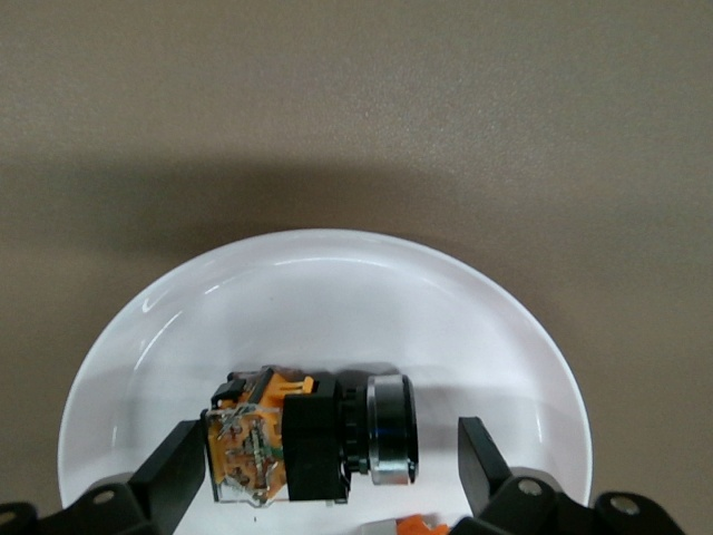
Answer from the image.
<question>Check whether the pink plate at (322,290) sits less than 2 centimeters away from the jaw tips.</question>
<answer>No</answer>
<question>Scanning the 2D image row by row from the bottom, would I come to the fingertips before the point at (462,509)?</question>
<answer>No.</answer>
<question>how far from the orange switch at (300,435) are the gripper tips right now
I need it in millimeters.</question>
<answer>It measures 32 millimeters.</answer>
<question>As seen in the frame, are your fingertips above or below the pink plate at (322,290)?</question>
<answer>In the frame, the fingertips are below the pink plate at (322,290).</answer>
